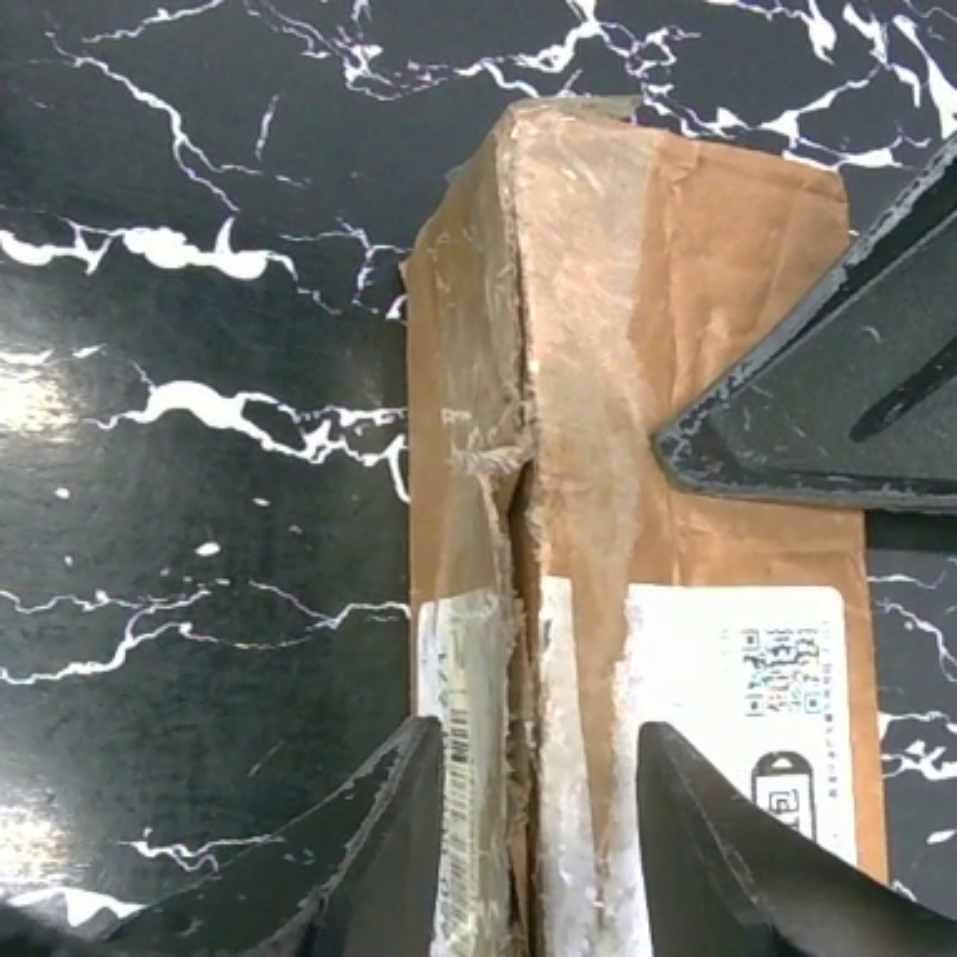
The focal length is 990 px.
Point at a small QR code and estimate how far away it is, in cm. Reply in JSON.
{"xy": [785, 670], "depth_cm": 18.0}
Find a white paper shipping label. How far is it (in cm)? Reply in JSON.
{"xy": [457, 632], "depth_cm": 19.0}
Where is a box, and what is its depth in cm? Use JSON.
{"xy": [602, 261], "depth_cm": 17.0}
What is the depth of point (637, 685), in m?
0.168
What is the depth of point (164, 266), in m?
0.208
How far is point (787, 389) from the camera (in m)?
0.165
